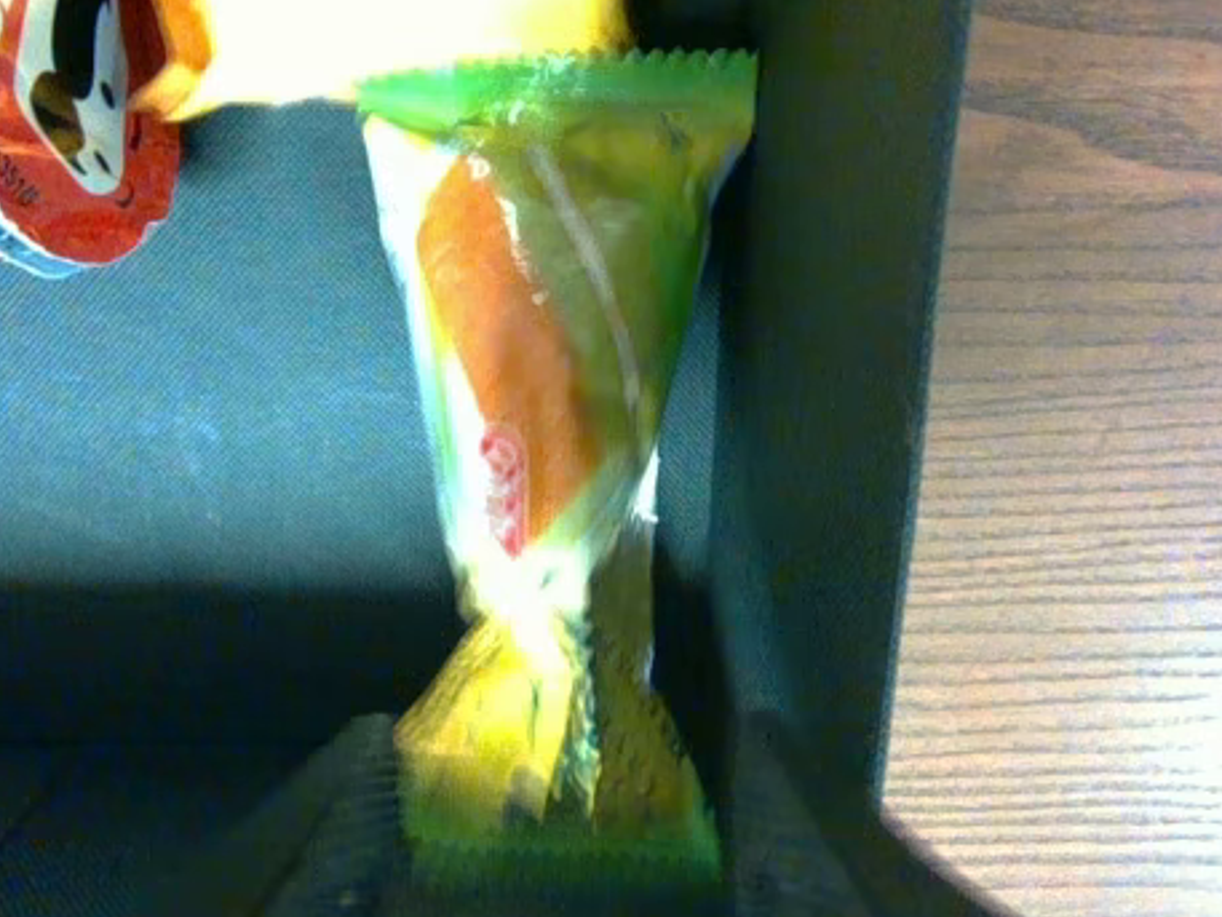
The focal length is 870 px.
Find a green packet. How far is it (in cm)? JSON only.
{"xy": [549, 159], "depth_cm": 12.0}
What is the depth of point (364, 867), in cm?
8.1
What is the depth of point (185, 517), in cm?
15.5
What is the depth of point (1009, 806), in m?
0.178
